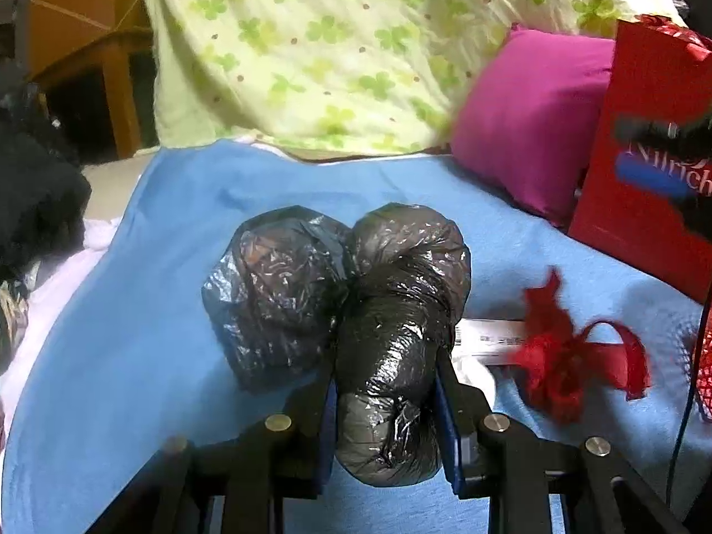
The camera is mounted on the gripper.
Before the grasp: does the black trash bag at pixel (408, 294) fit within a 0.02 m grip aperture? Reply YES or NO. NO
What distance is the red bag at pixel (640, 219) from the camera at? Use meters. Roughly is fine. about 0.35 m
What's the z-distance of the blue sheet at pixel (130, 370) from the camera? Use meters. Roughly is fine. about 0.27 m
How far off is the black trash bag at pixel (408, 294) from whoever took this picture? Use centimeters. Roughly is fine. about 12 cm
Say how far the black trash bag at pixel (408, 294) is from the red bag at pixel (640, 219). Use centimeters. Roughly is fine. about 41 cm
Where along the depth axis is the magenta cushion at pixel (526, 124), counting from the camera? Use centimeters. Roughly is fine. about 47 cm
